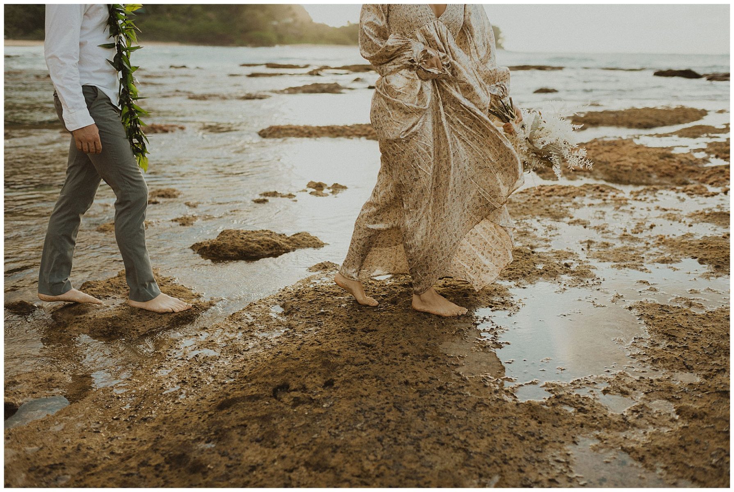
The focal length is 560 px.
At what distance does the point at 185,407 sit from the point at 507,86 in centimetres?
242

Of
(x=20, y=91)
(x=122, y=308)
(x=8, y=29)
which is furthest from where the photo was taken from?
(x=8, y=29)

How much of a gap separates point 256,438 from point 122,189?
1.72 m

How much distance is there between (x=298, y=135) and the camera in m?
10.1

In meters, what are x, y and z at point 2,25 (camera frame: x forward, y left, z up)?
(4.05, 2.62, 1.59)

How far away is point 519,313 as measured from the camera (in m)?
3.22

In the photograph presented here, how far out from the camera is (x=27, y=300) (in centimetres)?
345

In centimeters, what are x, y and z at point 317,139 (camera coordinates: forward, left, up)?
(973, 86, 184)

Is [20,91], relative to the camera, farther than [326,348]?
Yes

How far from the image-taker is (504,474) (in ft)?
6.28

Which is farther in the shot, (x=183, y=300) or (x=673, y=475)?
(x=183, y=300)

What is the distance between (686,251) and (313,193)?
350 cm

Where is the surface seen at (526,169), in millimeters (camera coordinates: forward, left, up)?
(3408, -963, 460)

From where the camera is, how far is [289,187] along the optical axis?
6.35 meters

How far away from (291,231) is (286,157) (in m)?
3.64

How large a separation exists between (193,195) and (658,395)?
16.2 feet

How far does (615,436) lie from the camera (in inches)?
84.0

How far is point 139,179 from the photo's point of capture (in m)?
3.16

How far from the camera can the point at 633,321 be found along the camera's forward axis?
121 inches

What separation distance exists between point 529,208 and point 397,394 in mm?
3439

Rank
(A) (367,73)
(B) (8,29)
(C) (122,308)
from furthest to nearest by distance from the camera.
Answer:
(B) (8,29)
(A) (367,73)
(C) (122,308)

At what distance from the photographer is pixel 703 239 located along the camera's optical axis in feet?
14.1
